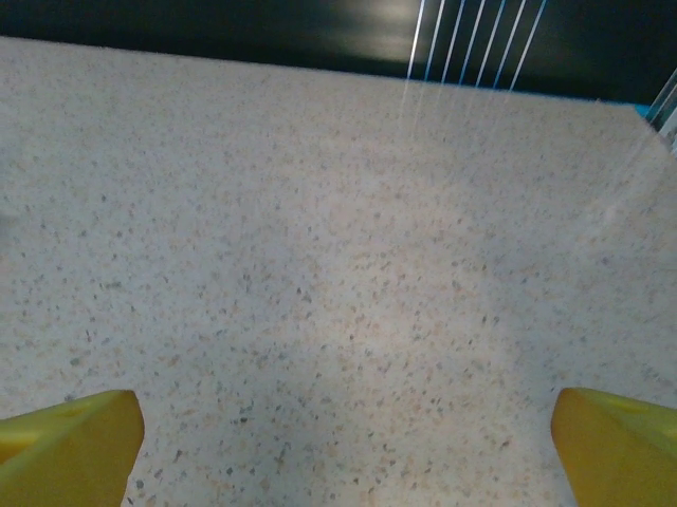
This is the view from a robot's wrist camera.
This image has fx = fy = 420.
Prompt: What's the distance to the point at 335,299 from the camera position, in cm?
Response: around 22.8 centimetres

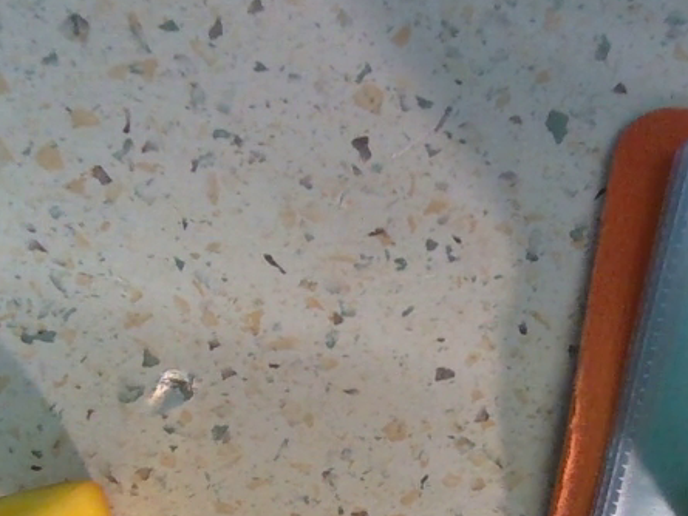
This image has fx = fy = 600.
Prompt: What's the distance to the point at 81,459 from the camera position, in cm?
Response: around 9.4 centimetres

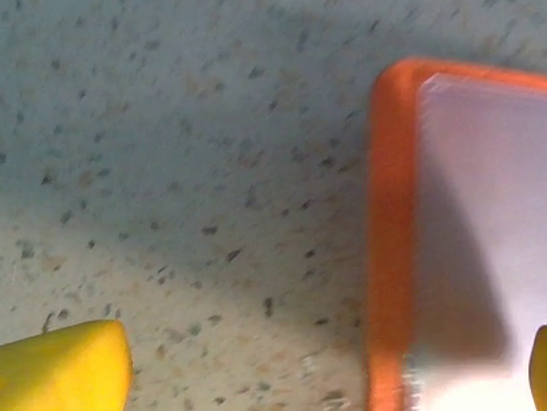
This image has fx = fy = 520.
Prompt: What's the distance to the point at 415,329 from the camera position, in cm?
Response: around 11.8 centimetres

